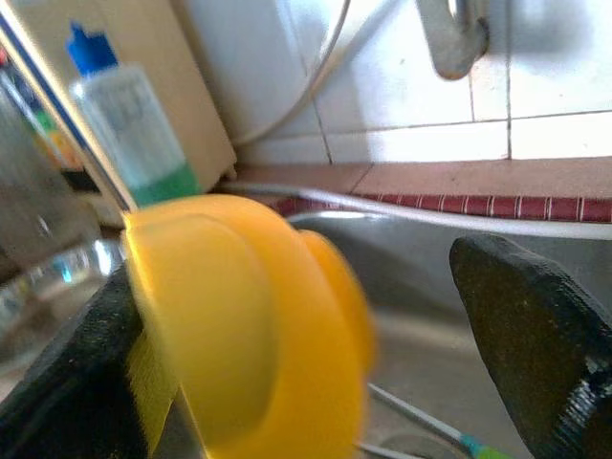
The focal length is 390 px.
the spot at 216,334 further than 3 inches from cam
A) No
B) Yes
A)

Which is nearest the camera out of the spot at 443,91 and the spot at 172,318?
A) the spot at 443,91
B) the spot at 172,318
B)

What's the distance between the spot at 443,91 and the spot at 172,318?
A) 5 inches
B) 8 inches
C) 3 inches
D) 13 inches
D)

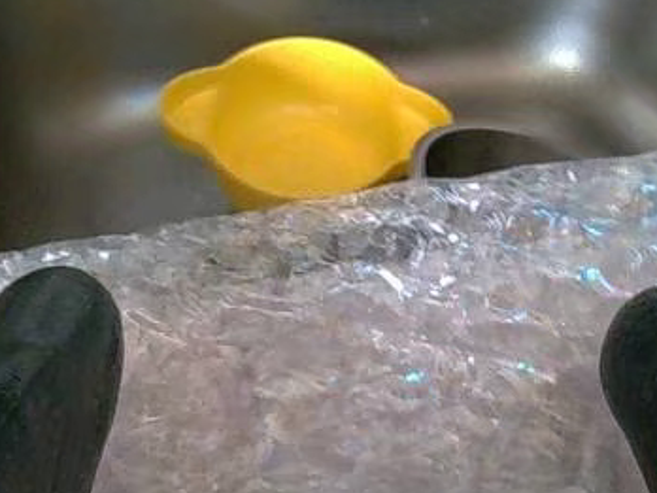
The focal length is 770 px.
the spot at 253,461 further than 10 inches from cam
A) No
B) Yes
A)

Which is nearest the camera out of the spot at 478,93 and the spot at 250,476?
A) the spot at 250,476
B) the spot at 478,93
A)

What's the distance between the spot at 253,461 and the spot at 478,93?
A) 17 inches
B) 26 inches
A)

